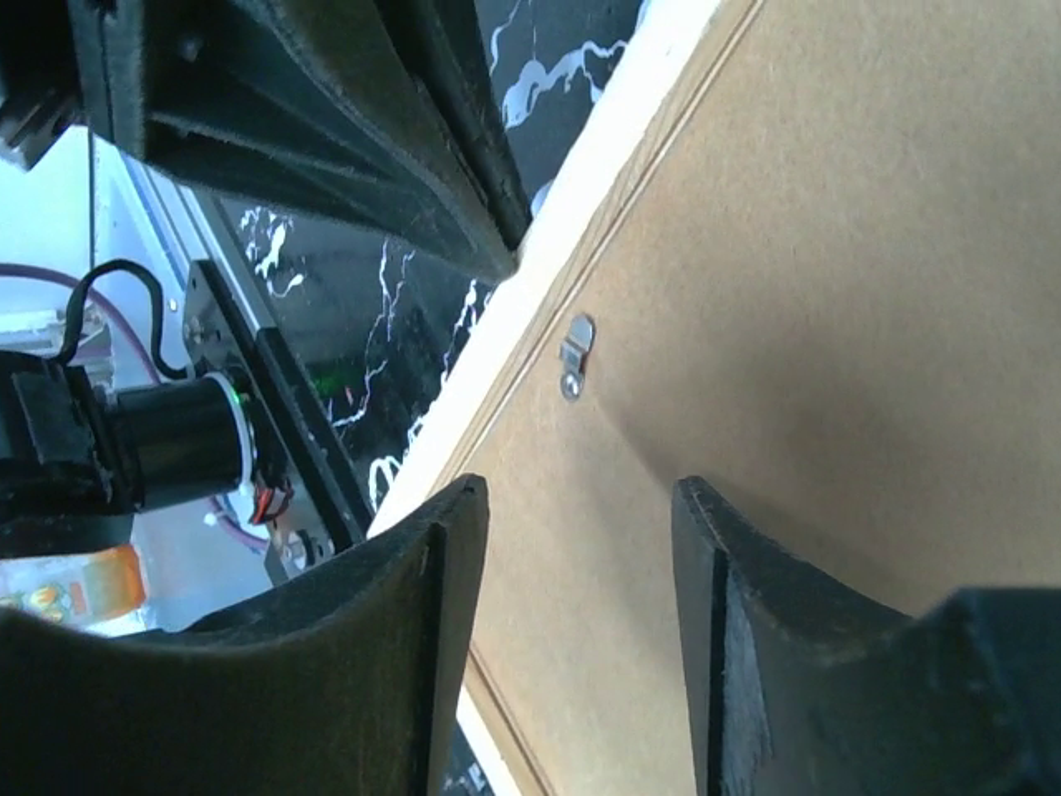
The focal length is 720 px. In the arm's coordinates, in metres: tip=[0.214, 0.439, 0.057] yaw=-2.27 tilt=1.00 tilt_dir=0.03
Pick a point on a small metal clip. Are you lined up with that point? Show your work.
Small metal clip: at (574, 349)
Where the gripper would land, going straight down: (659, 465)
Error right in the image ~ -0.025 m
Error up in the image ~ 0.026 m
Image right, in the arm's axes = (cos(yaw), sin(yaw)) = (cos(-2.27), sin(-2.27)) = (-0.644, -0.765)
Image up, in the arm's axes = (-sin(yaw), cos(yaw)) = (0.765, -0.644)
Move = error right * image right + error up * image up = -0.025 * (-0.644, -0.765) + 0.026 * (0.765, -0.644) = (0.036, 0.002) m
New position = tip + move = (0.214, 0.439) + (0.036, 0.002) = (0.250, 0.441) m
Distance to move = sqrt(0.036**2 + 0.002**2) = 0.036 m
Lined up (within 0.02 m)? 0.036 >= 0.02, so no
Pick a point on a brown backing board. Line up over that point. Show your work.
Brown backing board: at (945, 289)
Where the gripper would land, going straight down: (659, 465)
Error right in the image ~ 0.061 m
Error up in the image ~ 0.042 m
Image right, in the arm's axes = (cos(yaw), sin(yaw)) = (cos(-2.27), sin(-2.27)) = (-0.644, -0.765)
Image up, in the arm's axes = (-sin(yaw), cos(yaw)) = (0.765, -0.644)
Move = error right * image right + error up * image up = 0.061 * (-0.644, -0.765) + 0.042 * (0.765, -0.644) = (-0.007, -0.074) m
New position = tip + move = (0.214, 0.439) + (-0.007, -0.074) = (0.207, 0.365) m
Distance to move = sqrt((-0.007)**2 + (-0.074)**2) = 0.074 m
Already lined up (within 0.02 m)? 0.074 >= 0.02, so no
